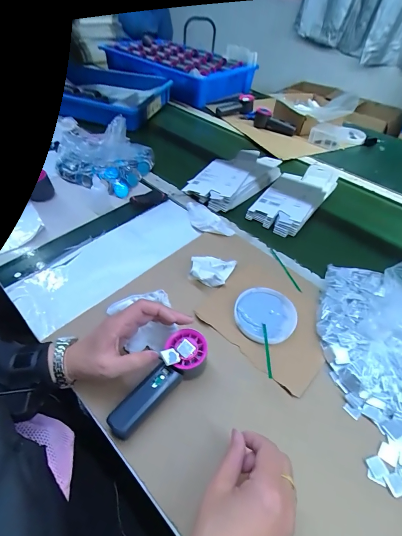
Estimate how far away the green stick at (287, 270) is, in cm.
57.5
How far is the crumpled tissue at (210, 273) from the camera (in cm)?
54.6
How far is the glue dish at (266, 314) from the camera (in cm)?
48.8
